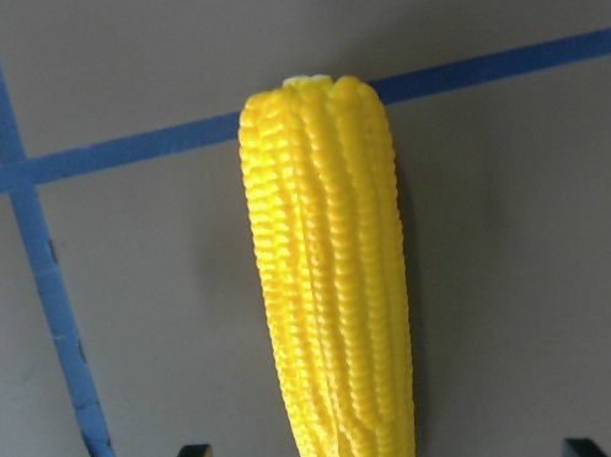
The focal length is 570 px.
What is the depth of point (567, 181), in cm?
23.3
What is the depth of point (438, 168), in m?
0.229
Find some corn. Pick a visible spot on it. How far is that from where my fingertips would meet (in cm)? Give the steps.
Where the fingertips would meet: at (381, 455), depth ≈ 16.0 cm
Corn: at (316, 151), depth ≈ 18.1 cm
Forward = object depth − fingertip depth = 18.1 − 16.0 = 2.1 cm
Right of the fingertips ≈ -1.9 cm
Down from the fingertips ≈ -8.9 cm
Straight-line distance = √(forward² + right² + down²) = √(2.1² + (-1.9)² + (-8.9)²) = 9.3 cm
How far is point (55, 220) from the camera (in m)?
0.225
